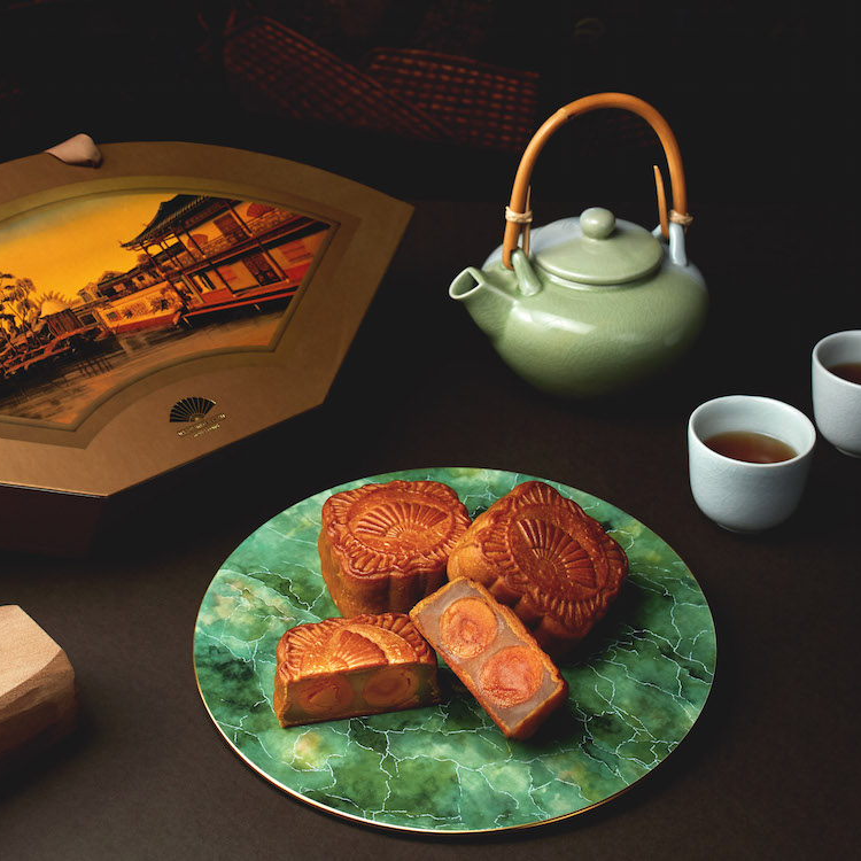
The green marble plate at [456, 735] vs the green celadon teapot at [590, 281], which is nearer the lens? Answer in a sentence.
Of the green marble plate at [456, 735] and the green celadon teapot at [590, 281], the one in front from the camera's view is the green marble plate.
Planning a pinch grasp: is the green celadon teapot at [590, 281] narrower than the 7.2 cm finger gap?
nope
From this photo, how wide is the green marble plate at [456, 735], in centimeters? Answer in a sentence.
Edge to edge, the green marble plate at [456, 735] spans 24.6 cm.
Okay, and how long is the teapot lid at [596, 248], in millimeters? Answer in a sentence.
Judging from the image, the teapot lid at [596, 248] is about 74 mm long.
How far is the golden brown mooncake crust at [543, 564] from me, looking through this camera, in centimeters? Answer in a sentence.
Seen from the camera, the golden brown mooncake crust at [543, 564] lies at a depth of 83.4 cm.
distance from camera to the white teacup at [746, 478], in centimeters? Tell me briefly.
The depth of the white teacup at [746, 478] is 88.0 cm.
